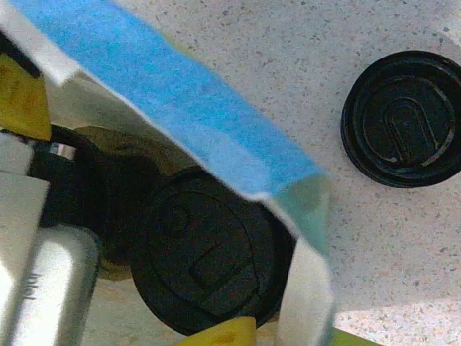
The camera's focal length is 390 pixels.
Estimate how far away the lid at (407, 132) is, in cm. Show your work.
Actual span ~ 9.1 cm
Edge pixels: (382, 183), (445, 57)
Span in the image = sqrt((445 - 382)**2 + (183 - 57)**2) = 141 px
Distance = focal length * actual span / span in the image = 390 * 9.1 / 141 = 25.2 cm
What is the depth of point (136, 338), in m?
0.223
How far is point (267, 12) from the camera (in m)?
0.308
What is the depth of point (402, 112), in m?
0.269
